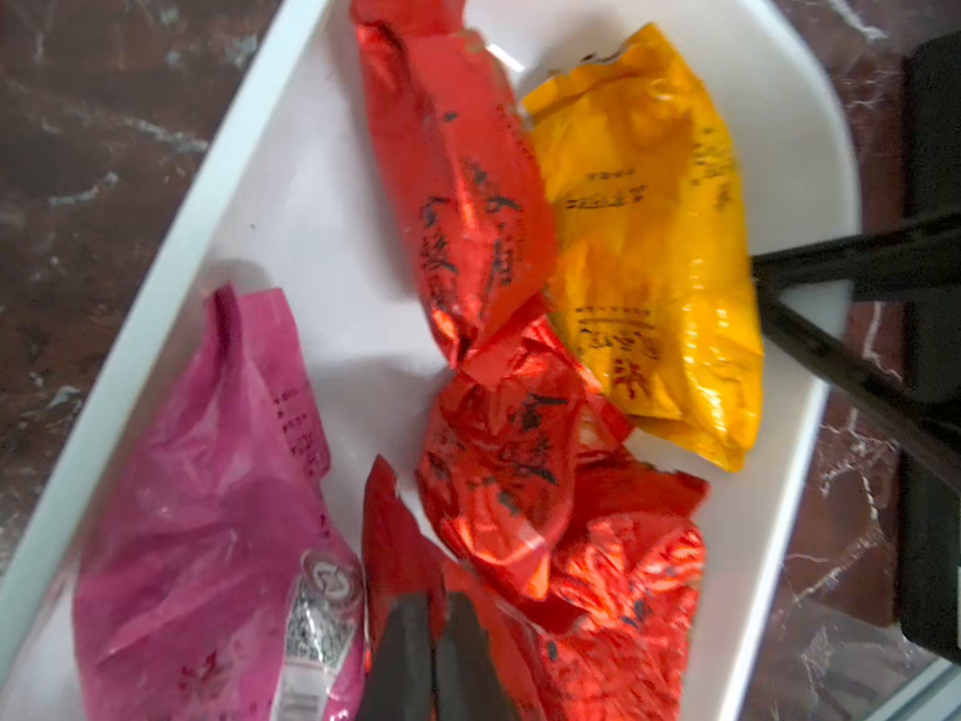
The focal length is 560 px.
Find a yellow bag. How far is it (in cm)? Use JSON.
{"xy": [650, 290], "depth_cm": 15.1}
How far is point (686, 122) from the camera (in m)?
0.15
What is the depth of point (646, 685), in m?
0.14
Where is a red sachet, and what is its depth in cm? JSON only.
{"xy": [455, 157], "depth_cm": 13.4}
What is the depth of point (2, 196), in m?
0.13
